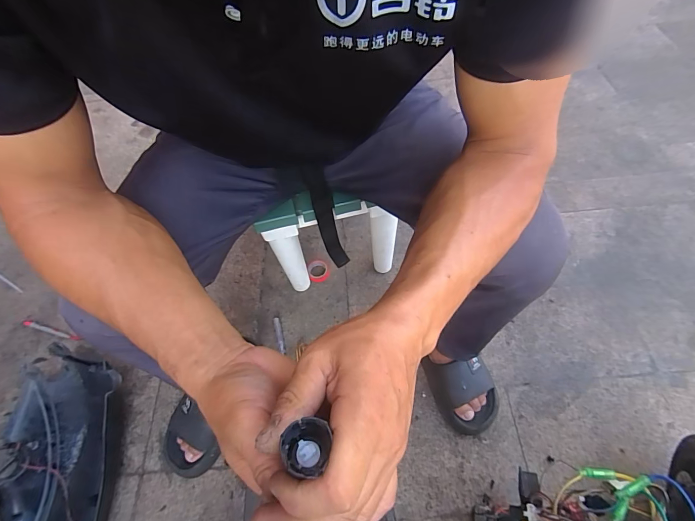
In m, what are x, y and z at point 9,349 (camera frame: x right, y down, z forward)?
(-0.743, 0.196, 0.791)

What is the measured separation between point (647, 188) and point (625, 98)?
1.201 feet

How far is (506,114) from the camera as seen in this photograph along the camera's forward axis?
26.8 centimetres

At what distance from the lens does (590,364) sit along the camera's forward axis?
70.9cm

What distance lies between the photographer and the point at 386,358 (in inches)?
8.20

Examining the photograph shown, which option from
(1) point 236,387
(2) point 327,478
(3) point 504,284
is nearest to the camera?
(2) point 327,478

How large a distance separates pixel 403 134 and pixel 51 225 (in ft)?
1.178

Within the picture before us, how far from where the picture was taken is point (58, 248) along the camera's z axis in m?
0.272

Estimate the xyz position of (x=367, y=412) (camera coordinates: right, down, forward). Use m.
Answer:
(0.010, 0.076, 0.180)

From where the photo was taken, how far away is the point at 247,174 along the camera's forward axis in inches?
19.67

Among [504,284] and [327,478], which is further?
[504,284]

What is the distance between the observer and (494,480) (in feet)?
2.061

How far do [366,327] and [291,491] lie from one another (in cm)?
9.6

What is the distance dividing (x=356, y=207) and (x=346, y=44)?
1.209ft

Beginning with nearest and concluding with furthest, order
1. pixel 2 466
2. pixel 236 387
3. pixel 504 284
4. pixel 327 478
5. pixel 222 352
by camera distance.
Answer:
pixel 327 478
pixel 236 387
pixel 222 352
pixel 504 284
pixel 2 466

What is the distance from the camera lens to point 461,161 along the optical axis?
309 millimetres

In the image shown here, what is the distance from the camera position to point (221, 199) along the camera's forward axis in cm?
45.1

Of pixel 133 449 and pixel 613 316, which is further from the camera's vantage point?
pixel 613 316

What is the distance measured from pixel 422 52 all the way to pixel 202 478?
2.427 feet

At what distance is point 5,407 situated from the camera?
72.2 cm

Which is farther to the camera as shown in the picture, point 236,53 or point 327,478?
point 236,53

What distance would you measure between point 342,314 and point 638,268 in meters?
0.674

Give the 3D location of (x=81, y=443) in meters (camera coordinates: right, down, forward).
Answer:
(-0.501, 0.345, 0.678)
